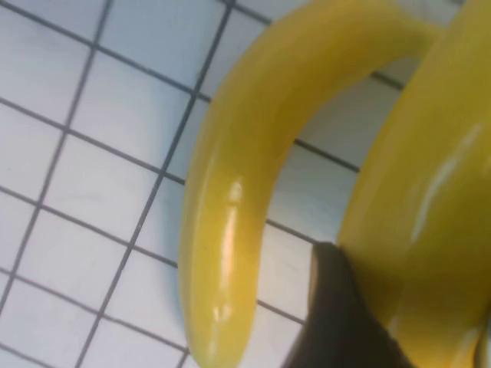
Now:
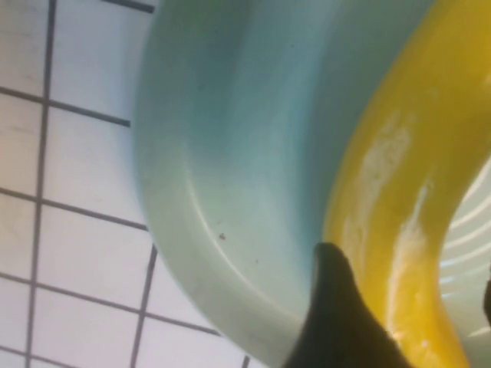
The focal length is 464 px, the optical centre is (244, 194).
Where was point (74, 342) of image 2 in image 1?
out of view
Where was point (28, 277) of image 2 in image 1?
out of view
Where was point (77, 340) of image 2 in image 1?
out of view
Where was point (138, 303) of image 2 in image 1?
out of view
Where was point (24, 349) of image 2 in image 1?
out of view
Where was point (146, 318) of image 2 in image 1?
out of view
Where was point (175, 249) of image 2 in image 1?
out of view
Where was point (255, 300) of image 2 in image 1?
out of view
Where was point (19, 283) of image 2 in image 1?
out of view
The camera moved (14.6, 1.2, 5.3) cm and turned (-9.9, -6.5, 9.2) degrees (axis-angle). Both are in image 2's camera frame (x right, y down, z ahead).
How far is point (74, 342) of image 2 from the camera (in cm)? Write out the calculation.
Match in image 1: out of view, so can't triangulate
Depth by eye: about 20.7 cm
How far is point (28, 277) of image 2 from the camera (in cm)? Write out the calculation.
Match in image 1: out of view, so can't triangulate
Depth by eye: about 19.8 cm
